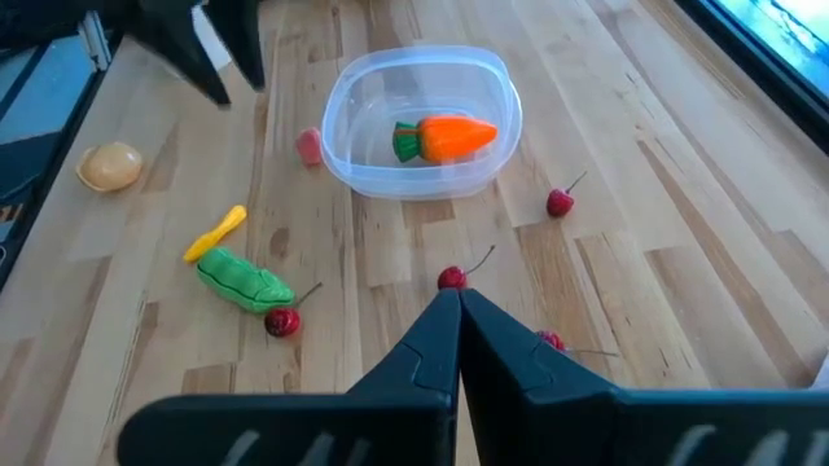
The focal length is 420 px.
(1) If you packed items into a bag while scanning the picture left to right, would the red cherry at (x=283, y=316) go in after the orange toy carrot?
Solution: no
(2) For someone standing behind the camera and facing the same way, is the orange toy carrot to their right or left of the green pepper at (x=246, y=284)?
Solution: right
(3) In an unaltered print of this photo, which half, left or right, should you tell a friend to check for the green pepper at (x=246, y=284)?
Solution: left
